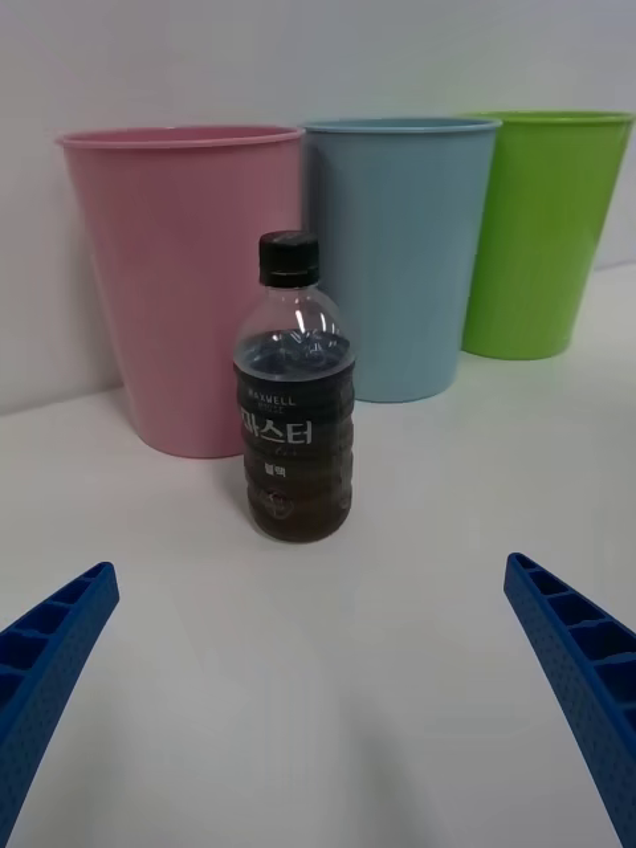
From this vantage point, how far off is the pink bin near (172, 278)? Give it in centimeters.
approx. 32.9cm
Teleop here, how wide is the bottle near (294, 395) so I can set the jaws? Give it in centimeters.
approx. 6.5cm
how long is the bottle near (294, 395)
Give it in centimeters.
approx. 18.4cm
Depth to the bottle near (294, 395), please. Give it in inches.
approx. 10.6in
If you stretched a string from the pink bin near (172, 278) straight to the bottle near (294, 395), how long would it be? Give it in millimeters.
approx. 126mm
